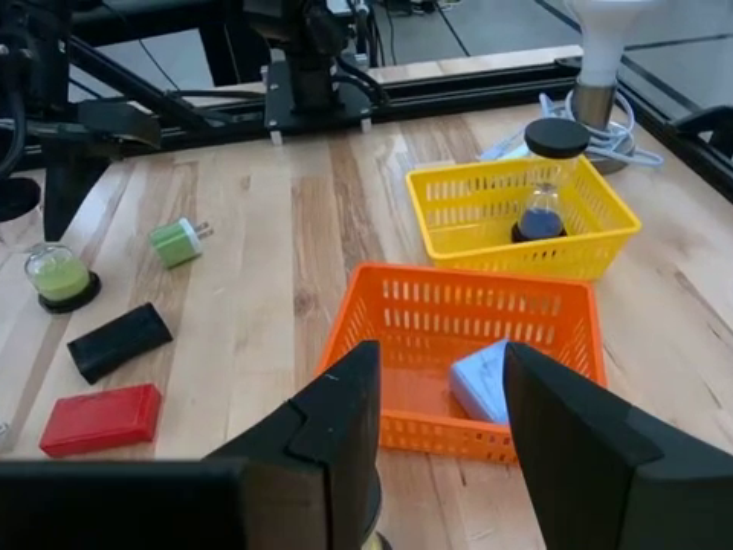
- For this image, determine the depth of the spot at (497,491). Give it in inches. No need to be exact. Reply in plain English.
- The spot at (497,491) has a depth from the camera of 11 inches.
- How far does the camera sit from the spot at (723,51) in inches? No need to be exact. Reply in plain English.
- In camera coordinates, the spot at (723,51) has a depth of 117 inches.
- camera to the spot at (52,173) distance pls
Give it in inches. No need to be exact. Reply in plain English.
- Seen from the camera, the spot at (52,173) lies at a depth of 14 inches.
